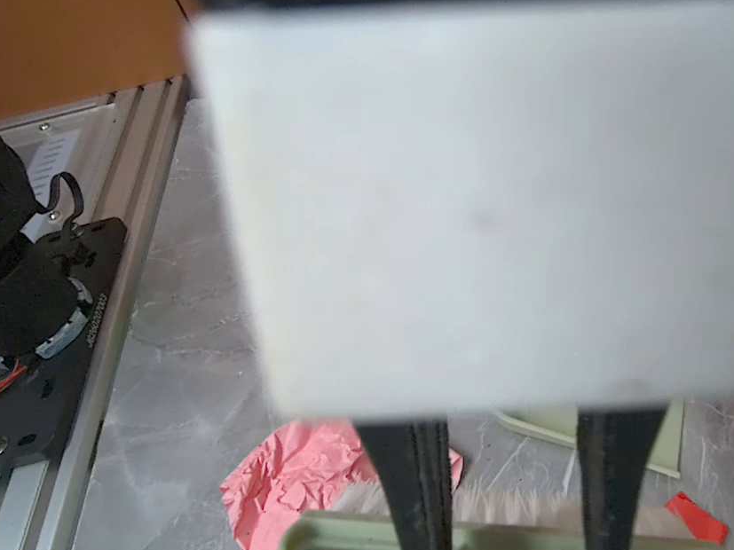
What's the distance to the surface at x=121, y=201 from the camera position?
About 58.1 centimetres
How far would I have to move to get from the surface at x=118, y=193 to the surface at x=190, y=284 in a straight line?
About 15.2 centimetres
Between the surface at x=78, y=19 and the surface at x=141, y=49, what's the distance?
About 5.5 centimetres
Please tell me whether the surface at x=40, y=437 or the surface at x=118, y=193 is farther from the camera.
The surface at x=118, y=193
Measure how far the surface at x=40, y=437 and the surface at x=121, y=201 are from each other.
About 22.1 centimetres
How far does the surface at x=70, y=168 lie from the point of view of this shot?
About 63.8 centimetres
